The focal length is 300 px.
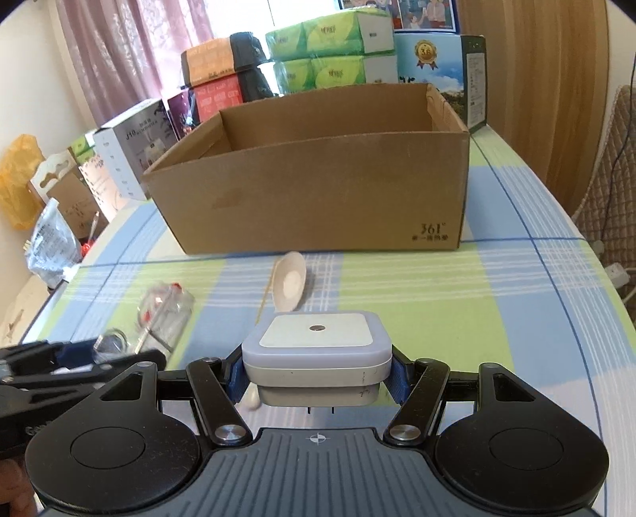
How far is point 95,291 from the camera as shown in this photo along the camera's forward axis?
366 millimetres

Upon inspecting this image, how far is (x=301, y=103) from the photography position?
390mm

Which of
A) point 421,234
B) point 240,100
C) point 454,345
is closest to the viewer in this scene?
point 454,345

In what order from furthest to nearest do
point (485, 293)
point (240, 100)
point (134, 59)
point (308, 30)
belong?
point (134, 59) > point (240, 100) > point (308, 30) > point (485, 293)

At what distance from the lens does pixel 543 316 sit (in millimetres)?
211

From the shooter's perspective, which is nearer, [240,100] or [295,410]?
[295,410]

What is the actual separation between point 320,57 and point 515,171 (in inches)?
15.21

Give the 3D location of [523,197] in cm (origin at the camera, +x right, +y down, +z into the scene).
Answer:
(28.1, -10.6, 32.7)

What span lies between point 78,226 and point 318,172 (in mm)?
1279

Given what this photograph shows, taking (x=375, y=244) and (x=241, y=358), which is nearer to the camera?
(x=241, y=358)

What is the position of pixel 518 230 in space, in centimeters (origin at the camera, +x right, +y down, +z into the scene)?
(23.5, -5.3, 29.0)

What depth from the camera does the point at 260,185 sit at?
26.8 centimetres

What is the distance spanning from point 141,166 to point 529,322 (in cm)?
67.0

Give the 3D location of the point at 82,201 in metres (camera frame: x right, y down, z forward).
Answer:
(-0.975, -0.306, 0.914)

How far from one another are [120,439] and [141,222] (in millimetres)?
534

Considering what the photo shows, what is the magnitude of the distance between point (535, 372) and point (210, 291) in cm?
33.1

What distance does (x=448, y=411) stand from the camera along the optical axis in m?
0.17

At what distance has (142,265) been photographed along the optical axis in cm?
38.4

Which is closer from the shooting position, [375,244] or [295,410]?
[295,410]

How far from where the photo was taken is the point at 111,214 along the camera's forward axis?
104.0cm

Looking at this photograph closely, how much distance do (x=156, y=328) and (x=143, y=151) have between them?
1.613ft

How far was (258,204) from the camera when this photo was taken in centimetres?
28.7

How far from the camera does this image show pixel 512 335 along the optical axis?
20.9 cm
